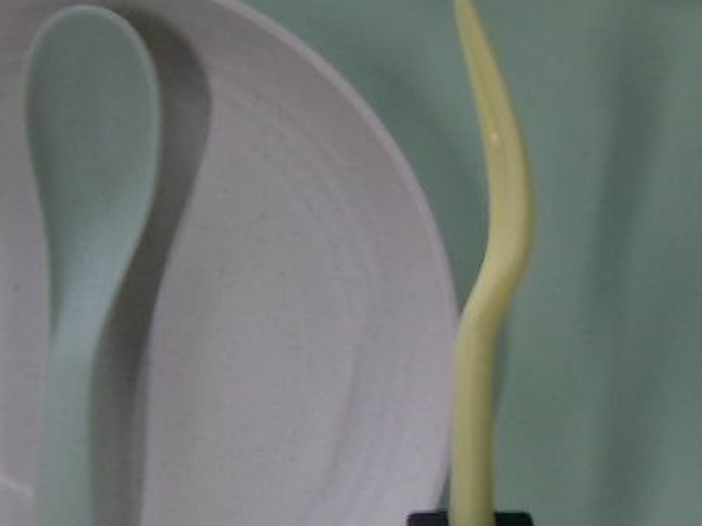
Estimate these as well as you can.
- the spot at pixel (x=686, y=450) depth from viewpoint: 0.23 m
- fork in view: True
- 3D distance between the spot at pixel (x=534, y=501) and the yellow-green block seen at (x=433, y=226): Not in the image
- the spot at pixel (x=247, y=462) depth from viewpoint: 0.23 m
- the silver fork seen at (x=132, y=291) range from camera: Silver fork not visible
